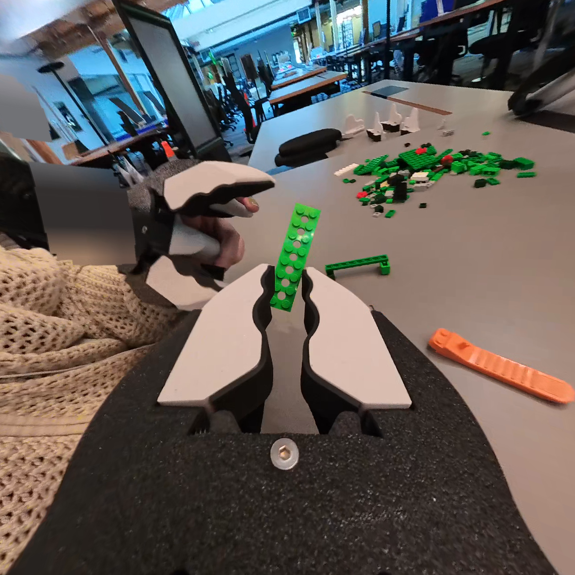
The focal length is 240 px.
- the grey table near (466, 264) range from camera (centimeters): 22.9
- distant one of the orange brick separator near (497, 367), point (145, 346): point (145, 346)
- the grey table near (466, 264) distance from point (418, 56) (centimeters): 519.4
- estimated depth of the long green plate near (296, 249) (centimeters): 14.1
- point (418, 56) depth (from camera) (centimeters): 364.6
